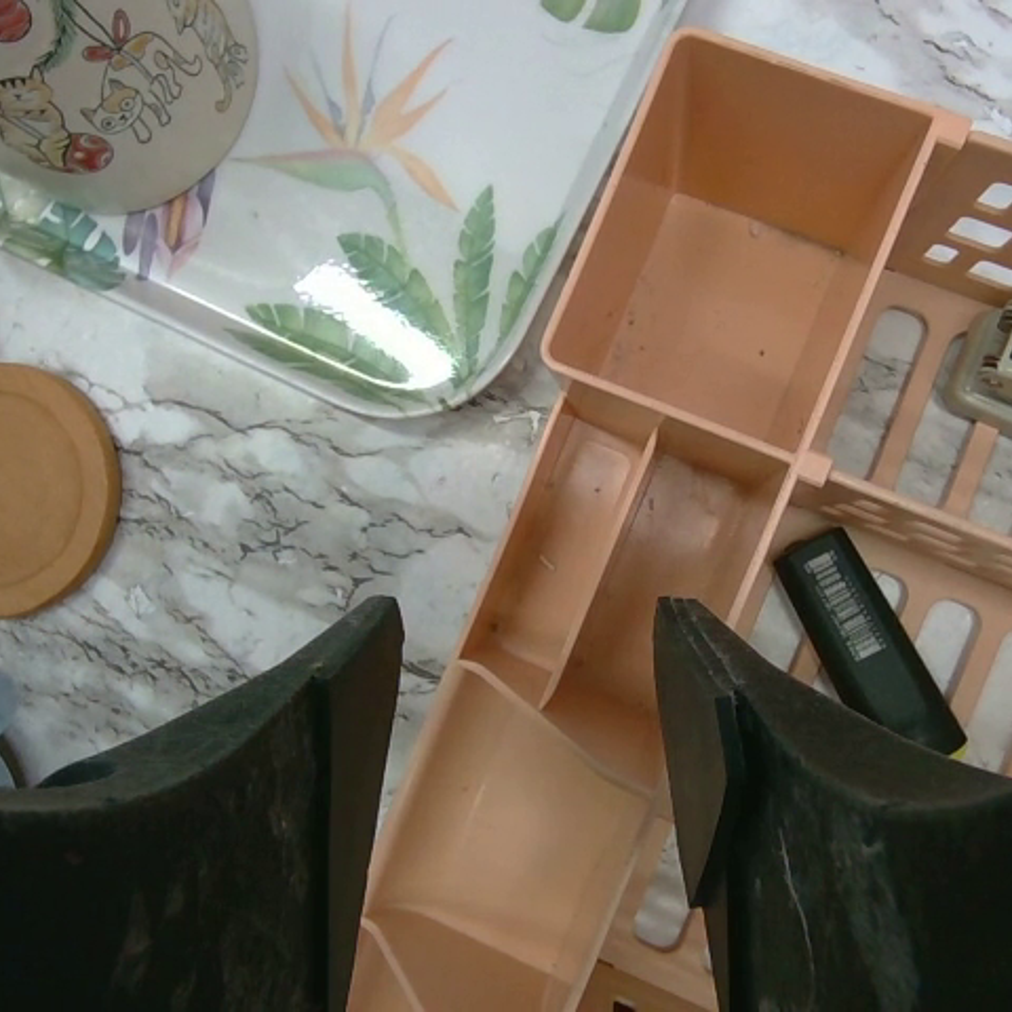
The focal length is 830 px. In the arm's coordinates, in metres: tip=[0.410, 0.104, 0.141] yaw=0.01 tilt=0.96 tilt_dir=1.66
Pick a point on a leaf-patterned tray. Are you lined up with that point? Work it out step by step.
Leaf-patterned tray: at (388, 216)
Spot straight below the gripper: (578, 595)
Gap right in the image ≈ -0.063 m
Gap up in the image ≈ 0.128 m
Image right, in the arm's axes = (cos(yaw), sin(yaw)) = (cos(0.01), sin(0.01)) = (1.000, 0.010)
Image up, in the arm's axes = (-sin(yaw), cos(yaw)) = (-0.010, 1.000)
Move = gap right · image right + gap up · image up = -0.063 · (1.000, 0.010) + 0.128 · (-0.010, 1.000) = (-0.064, 0.127) m
Goal = tip + move = (0.410, 0.104) + (-0.064, 0.127) = (0.346, 0.231) m
Length of the move = √((-0.064)² + 0.127²) = 0.142 m
Lined up (within 0.02 m)? 0.142 ≥ 0.02, so no
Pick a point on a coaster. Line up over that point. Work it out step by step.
Coaster: at (1, 458)
Spot straight below the gripper: (578, 595)
Gap right in the image ≈ -0.204 m
Gap up in the image ≈ 0.048 m
Image right, in the arm's axes = (cos(yaw), sin(yaw)) = (cos(0.01), sin(0.01)) = (1.000, 0.010)
Image up, in the arm's axes = (-sin(yaw), cos(yaw)) = (-0.010, 1.000)
Move = gap right · image right + gap up · image up = -0.204 · (1.000, 0.010) + 0.048 · (-0.010, 1.000) = (-0.204, 0.046) m
Goal = tip + move = (0.410, 0.104) + (-0.204, 0.046) = (0.206, 0.150) m
Length of the move = √((-0.204)² + 0.046²) = 0.209 m
Lined up already (within 0.02 m)? 0.209 ≥ 0.02, so no
